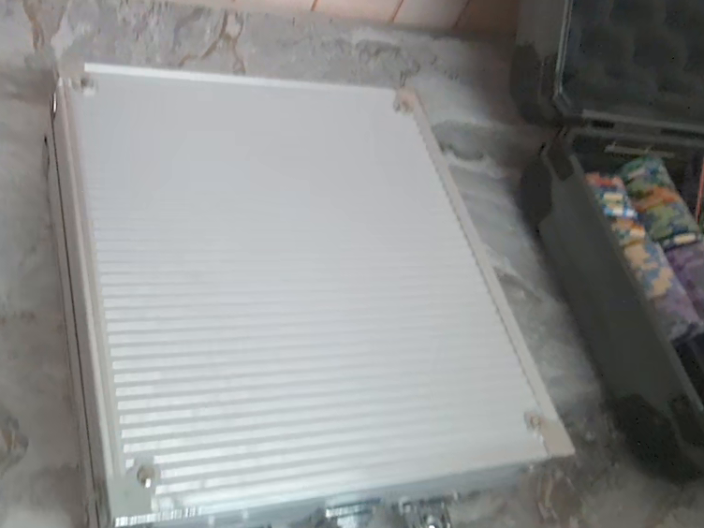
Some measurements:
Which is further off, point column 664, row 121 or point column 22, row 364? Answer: point column 664, row 121
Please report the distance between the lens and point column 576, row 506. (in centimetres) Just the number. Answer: 36.3
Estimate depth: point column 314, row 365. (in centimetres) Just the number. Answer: 25.7
